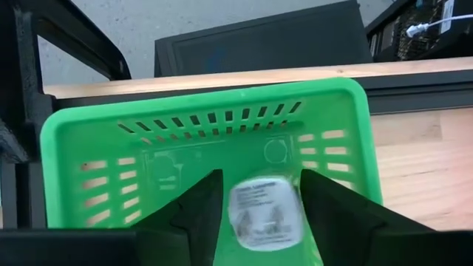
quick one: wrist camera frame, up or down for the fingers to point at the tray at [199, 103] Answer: Looks like up.
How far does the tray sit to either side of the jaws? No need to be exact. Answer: Approximately 1 inch left.
